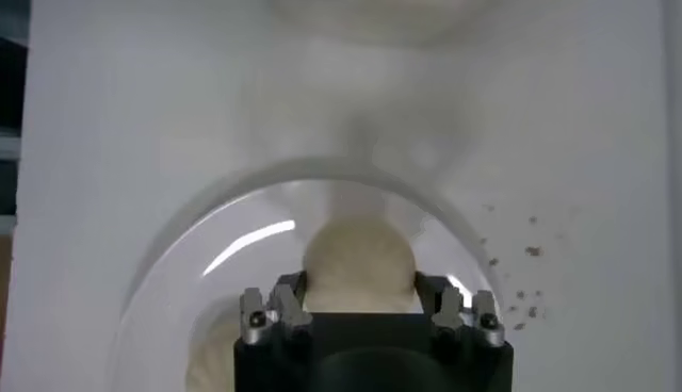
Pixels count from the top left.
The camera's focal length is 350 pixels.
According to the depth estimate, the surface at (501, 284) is 32 cm from the camera.
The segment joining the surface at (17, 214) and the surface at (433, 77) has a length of 37 cm.
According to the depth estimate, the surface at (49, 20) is 29 cm from the camera.
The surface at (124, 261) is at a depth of 29 cm.
